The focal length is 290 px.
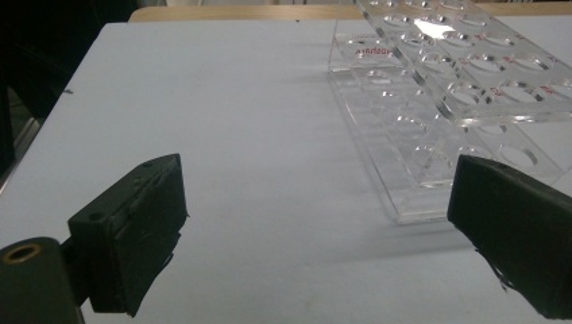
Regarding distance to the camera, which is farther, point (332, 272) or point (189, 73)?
point (189, 73)

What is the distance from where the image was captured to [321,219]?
0.15m

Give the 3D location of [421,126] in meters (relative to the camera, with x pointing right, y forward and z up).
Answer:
(0.097, 0.207, 0.025)

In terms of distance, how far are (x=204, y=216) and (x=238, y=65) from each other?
153 millimetres

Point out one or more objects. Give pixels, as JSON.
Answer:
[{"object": "clear plastic rack", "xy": [466, 88]}]

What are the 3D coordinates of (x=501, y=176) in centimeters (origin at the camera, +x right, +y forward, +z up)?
(5.8, 7.7, -0.4)

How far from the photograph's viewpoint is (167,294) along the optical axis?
0.13m

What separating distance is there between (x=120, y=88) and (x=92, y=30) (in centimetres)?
105.1

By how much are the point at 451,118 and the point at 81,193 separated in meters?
0.18

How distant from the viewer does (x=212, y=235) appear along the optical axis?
0.14 meters

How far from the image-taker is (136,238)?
0.215 ft

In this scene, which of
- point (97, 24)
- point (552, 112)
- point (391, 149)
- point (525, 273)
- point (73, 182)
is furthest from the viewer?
point (97, 24)

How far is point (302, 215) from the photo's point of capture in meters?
0.16

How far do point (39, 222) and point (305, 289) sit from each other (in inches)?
5.35

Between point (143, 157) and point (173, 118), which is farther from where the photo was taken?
point (173, 118)

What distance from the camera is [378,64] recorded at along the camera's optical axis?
9.87 inches

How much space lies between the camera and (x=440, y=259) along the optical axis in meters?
0.14

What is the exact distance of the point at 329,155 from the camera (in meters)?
0.19
